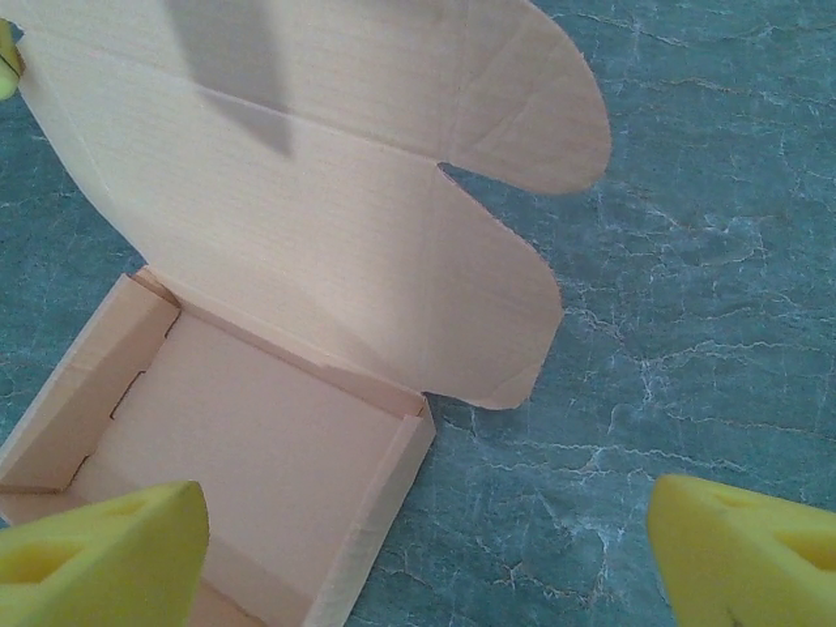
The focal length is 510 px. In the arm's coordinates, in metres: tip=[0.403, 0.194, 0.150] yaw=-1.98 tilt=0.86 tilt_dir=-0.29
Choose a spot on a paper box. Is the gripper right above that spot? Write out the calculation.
Paper box: at (259, 143)
Where the gripper would land: (467, 512)
Error right in the image ~ -0.043 m
Error up in the image ~ 0.088 m
Image right, in the arm's axes = (cos(yaw), sin(yaw)) = (cos(-1.98), sin(-1.98)) = (-0.398, -0.917)
Image up, in the arm's axes = (-sin(yaw), cos(yaw)) = (0.917, -0.398)
Move = error right * image right + error up * image up = -0.043 * (-0.398, -0.917) + 0.088 * (0.917, -0.398) = (0.098, 0.004) m
Goal = tip + move = (0.403, 0.194) + (0.098, 0.004) = (0.501, 0.198) m
Distance to move = sqrt(0.098**2 + 0.004**2) = 0.098 m
Lined up (within 0.02 m)? 0.098 >= 0.02, so no
